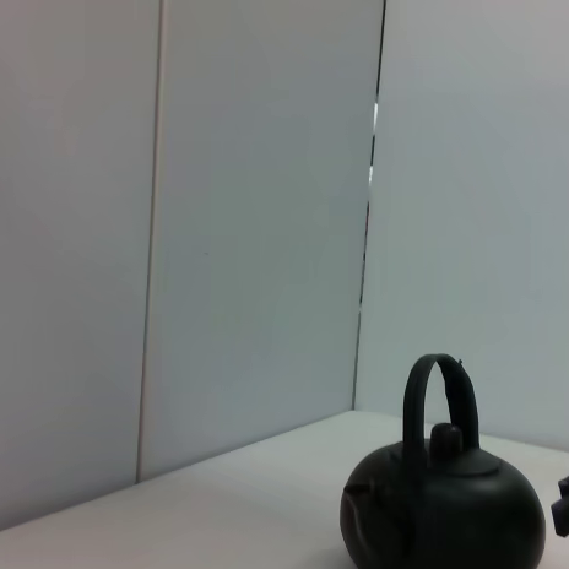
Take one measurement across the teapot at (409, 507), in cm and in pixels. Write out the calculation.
Real size ≈ 11.4 cm
Endpoints: (346, 544), (496, 457)
Apparent size = sqrt((496 - 346)^2 + (544 - 457)^2) = 173 px
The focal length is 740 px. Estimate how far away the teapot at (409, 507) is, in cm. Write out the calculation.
Depth = focal length * real size / apparent size = 740 * 11.4 / 173 = 48.8 cm
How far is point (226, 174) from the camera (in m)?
0.732
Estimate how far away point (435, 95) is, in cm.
93.8
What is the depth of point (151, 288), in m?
0.663
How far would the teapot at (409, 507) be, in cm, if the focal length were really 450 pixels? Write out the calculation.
Depth = focal length * real size / apparent size = 450 * 11.4 / 173 = 29.7 cm
